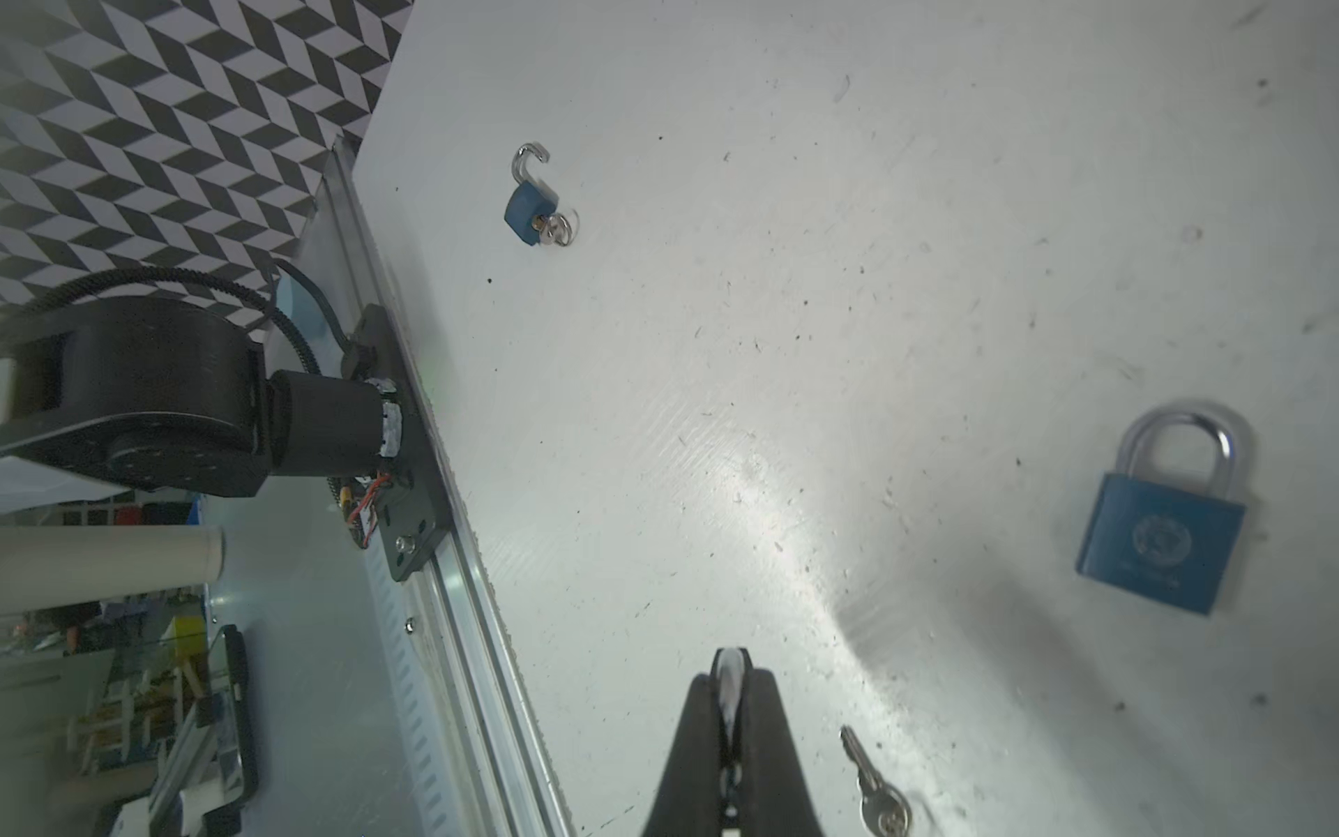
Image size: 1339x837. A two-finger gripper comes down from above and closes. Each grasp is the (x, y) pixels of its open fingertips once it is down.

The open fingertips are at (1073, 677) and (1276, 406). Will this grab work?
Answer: Yes

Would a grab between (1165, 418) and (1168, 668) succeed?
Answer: Yes

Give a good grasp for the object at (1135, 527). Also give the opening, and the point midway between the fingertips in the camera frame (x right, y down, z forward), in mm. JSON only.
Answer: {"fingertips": [[1037, 504], [1289, 581]], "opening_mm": 46, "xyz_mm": [101, 21, 110]}

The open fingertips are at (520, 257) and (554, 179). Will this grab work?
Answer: Yes

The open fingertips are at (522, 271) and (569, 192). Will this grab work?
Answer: No

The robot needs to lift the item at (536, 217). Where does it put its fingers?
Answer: [[515, 250], [552, 176]]

